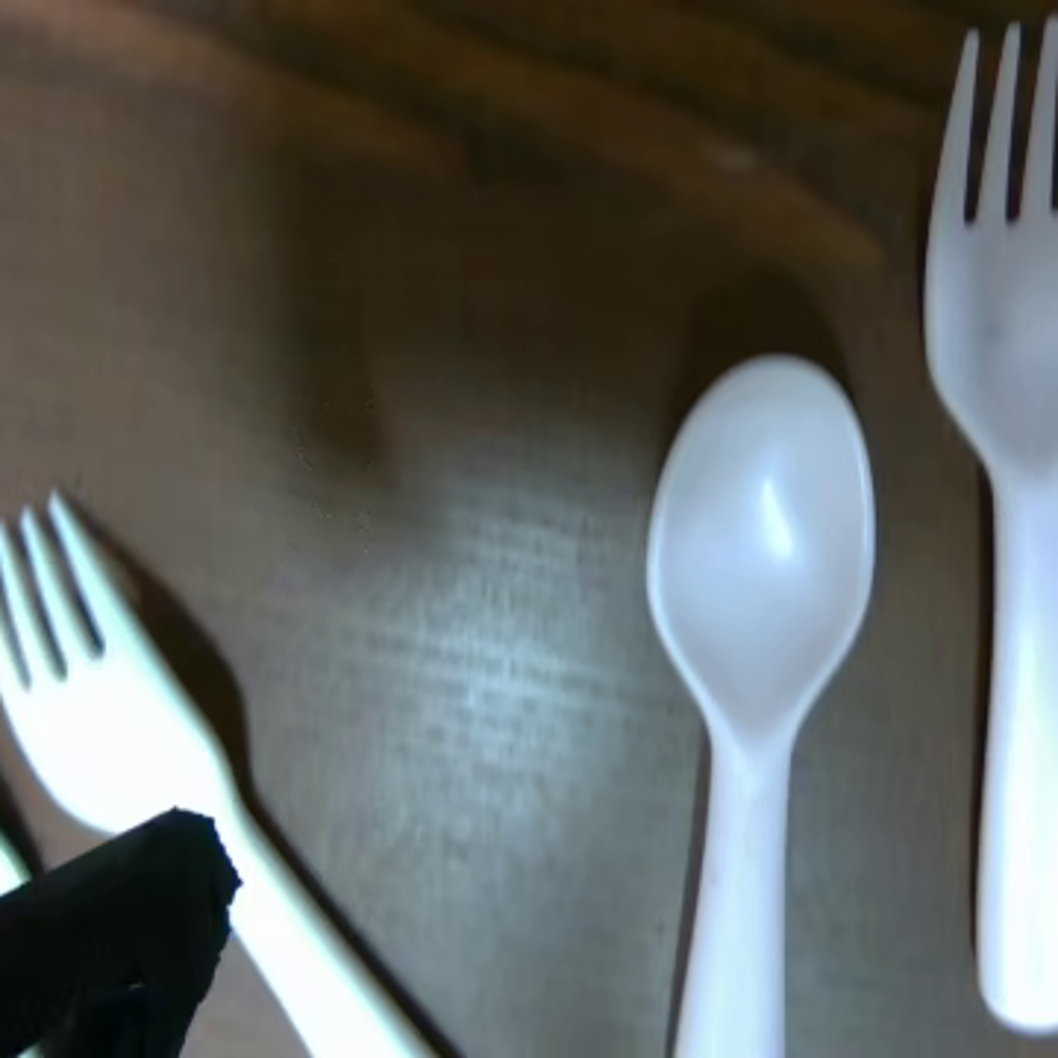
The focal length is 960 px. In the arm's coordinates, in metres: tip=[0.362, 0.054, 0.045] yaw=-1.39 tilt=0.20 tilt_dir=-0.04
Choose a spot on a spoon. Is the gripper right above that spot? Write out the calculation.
Spoon: at (762, 533)
Going straight down, the gripper lands at: (642, 650)
Offset right in the picture ≈ 0.017 m
Offset up in the picture ≈ 0.021 m
Picture right, in the arm's axes = (cos(yaw), sin(yaw)) = (cos(-1.39), sin(-1.39)) = (0.180, -0.984)
Picture up, in the arm's axes = (-sin(yaw), cos(yaw)) = (0.984, 0.180)
Move = offset right × picture right + offset up × picture up = 0.017 × (0.180, -0.984) + 0.021 × (0.984, 0.180) = (0.024, -0.013) m
New position = tip + move = (0.362, 0.054) + (0.024, -0.013) = (0.386, 0.041) m
Distance to move = √(0.024² + (-0.013)²) = 0.027 m
Lined up (within 0.02 m)? 0.027 ≥ 0.02, so no
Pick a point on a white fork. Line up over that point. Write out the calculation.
White fork: at (1018, 268)
Going straight down, the gripper lands at: (642, 650)
Offset right in the picture ≈ 0.051 m
Offset up in the picture ≈ 0.059 m
Picture right, in the arm's axes = (cos(yaw), sin(yaw)) = (cos(-1.39), sin(-1.39)) = (0.180, -0.984)
Picture up, in the arm's axes = (-sin(yaw), cos(yaw)) = (0.984, 0.180)
Move = offset right × picture right + offset up × picture up = 0.051 × (0.180, -0.984) + 0.059 × (0.984, 0.180) = (0.067, -0.040) m
New position = tip + move = (0.362, 0.054) + (0.067, -0.040) = (0.429, 0.014) m
Distance to move = √(0.067² + (-0.040)²) = 0.078 m
Lined up before the move (within 0.02 m)? 0.078 ≥ 0.02, so no
